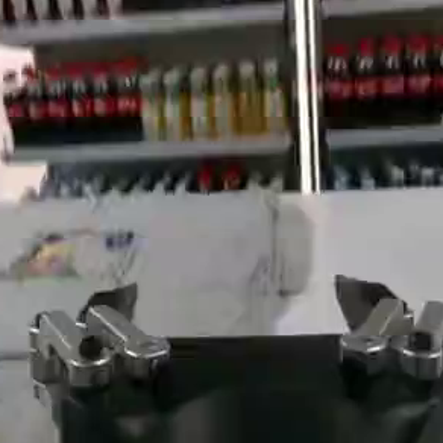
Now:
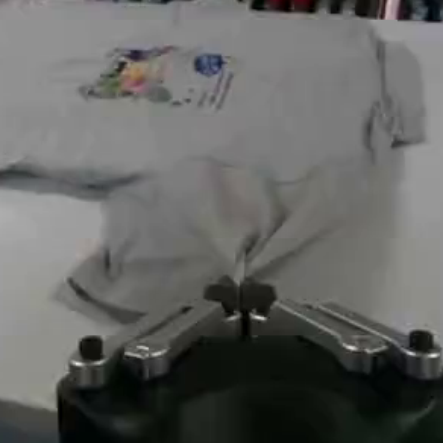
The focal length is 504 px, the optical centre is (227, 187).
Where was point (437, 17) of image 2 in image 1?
[359, 181]
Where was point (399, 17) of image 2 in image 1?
[321, 186]
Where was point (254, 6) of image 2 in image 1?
[190, 188]
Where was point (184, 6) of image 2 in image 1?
[95, 199]
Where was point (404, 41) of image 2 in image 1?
[296, 212]
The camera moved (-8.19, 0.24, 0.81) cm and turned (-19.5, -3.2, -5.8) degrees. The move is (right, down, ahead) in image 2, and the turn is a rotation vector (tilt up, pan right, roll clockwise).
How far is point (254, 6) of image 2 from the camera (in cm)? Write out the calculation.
Match in image 1: (190, 188)
Lens distortion: small
With the camera's turn undone = (190, 188) rotated by (19.5, 3.2, 5.8) degrees = (226, 8)
Parallax in x = 226 - 254 = -28 px
Pixels from centre = 226 - 227 = -1 px
Depth = (focal length * move right - pixels from centre * move ahead) / parallax = (504 * (-8.19) - (-1) * 0.81) / (-28) = (-4127.76 - (-0.81)) / (-28) = -4126.95 / (-28) = 147.4 cm
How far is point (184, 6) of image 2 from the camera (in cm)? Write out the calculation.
Match in image 1: (95, 199)
Lens distortion: small
With the camera's turn undone = (95, 199) rotated by (19.5, 3.2, 5.8) degrees = (127, 10)
Parallax in x = 127 - 184 = -57 px
Pixels from centre = 127 - 227 = -100 px
Depth = (focal length * move right - pixels from centre * move ahead) / parallax = (504 * (-8.19) - (-100) * 0.81) / (-57) = (-4127.76 - (-81)) / (-57) = -4046.76 / (-57) = 71.0 cm
